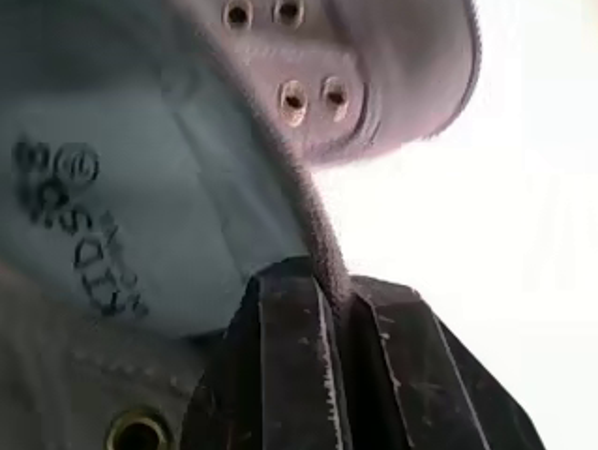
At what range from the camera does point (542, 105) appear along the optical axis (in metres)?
0.234

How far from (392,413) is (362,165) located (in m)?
0.139

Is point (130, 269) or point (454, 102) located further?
point (454, 102)

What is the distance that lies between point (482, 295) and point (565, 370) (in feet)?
0.154

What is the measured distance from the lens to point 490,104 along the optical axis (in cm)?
22.4

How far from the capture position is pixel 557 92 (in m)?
0.236

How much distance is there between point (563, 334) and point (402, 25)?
0.118 meters

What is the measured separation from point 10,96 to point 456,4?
0.409 ft

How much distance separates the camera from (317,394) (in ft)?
0.224

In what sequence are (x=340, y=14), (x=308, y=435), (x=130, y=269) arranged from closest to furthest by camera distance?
1. (x=308, y=435)
2. (x=130, y=269)
3. (x=340, y=14)

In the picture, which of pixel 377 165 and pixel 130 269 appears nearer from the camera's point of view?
pixel 130 269

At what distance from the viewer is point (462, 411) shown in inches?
2.73

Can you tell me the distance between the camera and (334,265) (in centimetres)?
9.6

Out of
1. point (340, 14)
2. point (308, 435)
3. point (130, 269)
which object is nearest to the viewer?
point (308, 435)

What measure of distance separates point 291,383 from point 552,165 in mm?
190

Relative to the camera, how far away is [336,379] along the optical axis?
2.78 inches

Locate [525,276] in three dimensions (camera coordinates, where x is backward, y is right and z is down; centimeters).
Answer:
(-23.8, 7.2, 1.7)

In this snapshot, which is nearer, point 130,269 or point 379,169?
point 130,269

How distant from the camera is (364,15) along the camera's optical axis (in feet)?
0.647

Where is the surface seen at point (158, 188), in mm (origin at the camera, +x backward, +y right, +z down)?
(-140, -27, -7)

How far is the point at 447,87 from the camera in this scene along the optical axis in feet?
0.690

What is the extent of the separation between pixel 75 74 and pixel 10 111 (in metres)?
0.014

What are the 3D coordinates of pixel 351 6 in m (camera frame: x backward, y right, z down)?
(-0.196, 0.013, -0.057)
